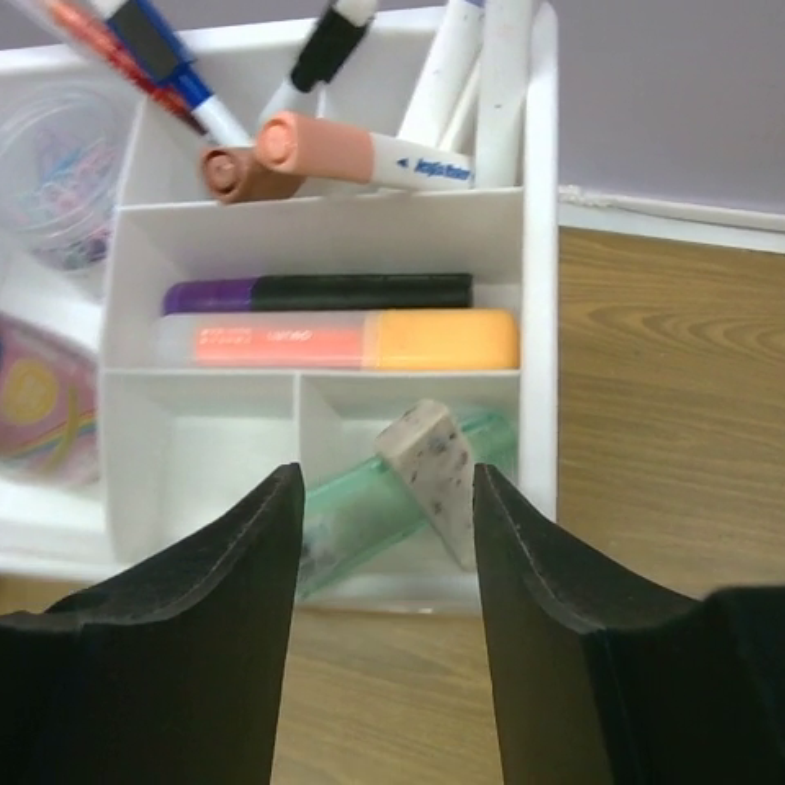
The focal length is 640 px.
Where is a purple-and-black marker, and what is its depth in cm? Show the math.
Position in the image: (319, 295)
Edges: (164, 296), (471, 289)
Span in pixels = √((471 - 164)² + (296 - 289)²) = 307 px
Real span ≈ 10.5 cm
Distance = focal length × real span / span in pixels = 640 × 10.5 / 307 = 21.9 cm
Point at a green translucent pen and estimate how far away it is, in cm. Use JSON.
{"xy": [352, 520], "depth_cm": 17.4}
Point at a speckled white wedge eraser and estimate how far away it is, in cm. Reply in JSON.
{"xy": [434, 458], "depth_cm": 16.7}
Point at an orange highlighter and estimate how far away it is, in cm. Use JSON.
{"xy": [360, 340], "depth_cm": 19.2}
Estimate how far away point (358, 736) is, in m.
0.375
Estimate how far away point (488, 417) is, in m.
0.190
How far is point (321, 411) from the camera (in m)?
0.191
